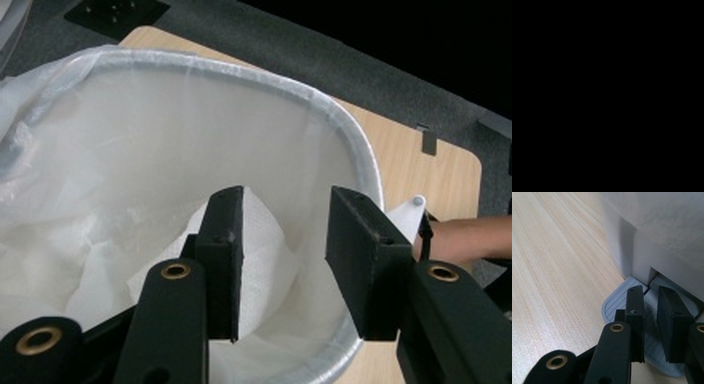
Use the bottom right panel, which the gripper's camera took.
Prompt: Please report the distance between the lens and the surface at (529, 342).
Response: around 0.120 m

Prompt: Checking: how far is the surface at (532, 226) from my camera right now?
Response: around 0.174 m

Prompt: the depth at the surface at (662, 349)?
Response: around 0.089 m

